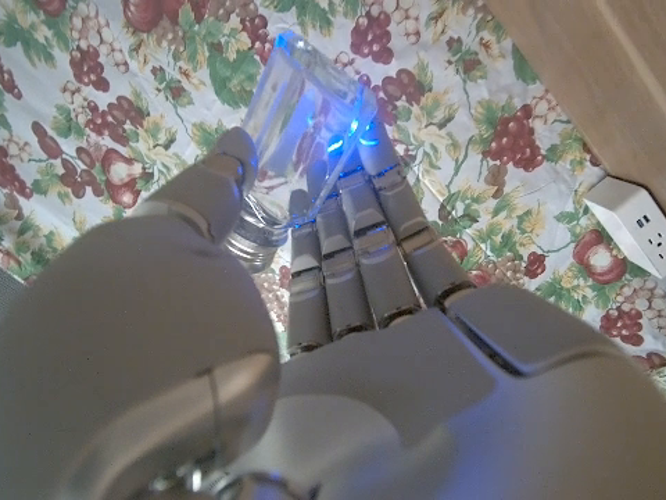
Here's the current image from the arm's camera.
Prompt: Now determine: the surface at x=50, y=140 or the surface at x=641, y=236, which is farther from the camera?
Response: The surface at x=50, y=140

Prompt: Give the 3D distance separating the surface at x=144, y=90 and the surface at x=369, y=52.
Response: 338 millimetres

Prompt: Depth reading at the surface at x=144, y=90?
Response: 480 millimetres

